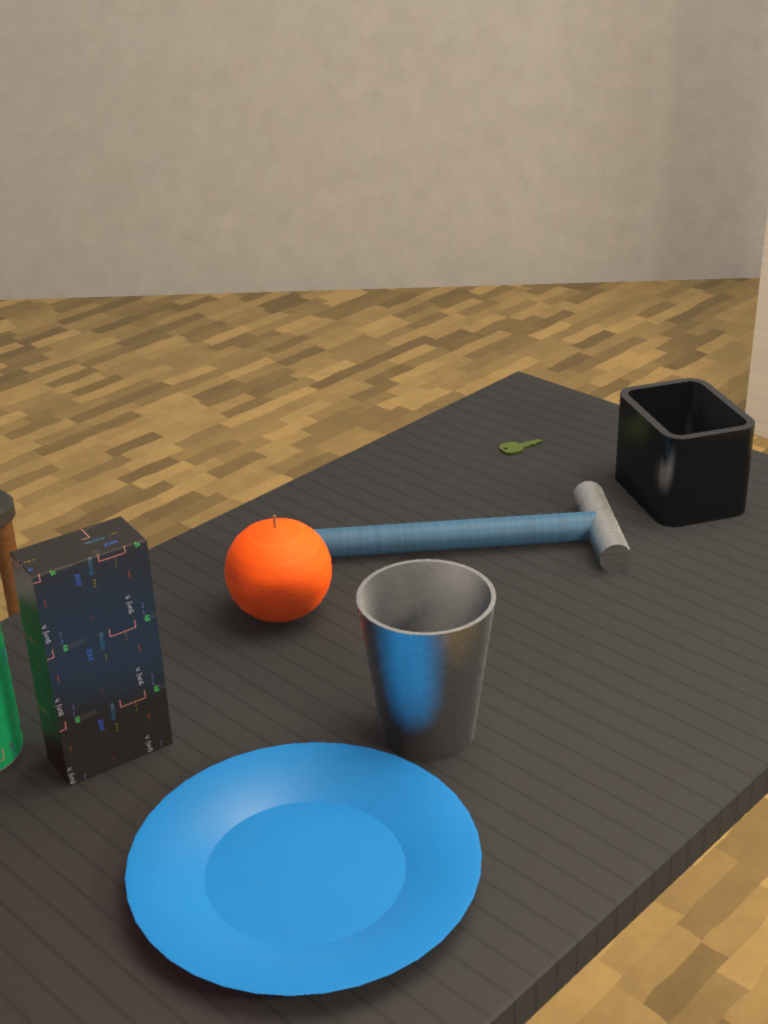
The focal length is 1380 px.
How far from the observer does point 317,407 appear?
10.469 ft

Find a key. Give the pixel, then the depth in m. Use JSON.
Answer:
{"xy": [517, 447], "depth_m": 1.331}

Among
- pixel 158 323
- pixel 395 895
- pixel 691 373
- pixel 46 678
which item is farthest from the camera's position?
pixel 158 323

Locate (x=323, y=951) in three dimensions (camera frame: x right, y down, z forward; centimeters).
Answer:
(-3.4, 24.8, 78.1)

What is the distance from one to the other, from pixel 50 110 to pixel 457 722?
10.122 feet

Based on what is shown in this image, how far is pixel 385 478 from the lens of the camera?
129.1cm

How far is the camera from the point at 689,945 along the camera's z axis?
175.4 centimetres

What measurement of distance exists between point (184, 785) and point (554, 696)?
0.273 m

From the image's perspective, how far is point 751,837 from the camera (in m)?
1.921

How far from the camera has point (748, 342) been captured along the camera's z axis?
11.339 feet

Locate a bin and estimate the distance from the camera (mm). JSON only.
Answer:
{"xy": [683, 463], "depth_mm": 1167}

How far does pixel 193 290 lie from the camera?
386.0 cm

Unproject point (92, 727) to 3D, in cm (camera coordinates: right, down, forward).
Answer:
(-19.2, 14.2, 91.2)

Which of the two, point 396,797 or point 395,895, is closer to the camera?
point 395,895

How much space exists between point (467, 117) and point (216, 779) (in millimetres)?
3005

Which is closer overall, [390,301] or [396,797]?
[396,797]

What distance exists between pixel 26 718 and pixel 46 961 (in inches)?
9.22

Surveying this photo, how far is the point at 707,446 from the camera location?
45.89 inches

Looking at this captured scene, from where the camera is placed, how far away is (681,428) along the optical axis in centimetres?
127.9
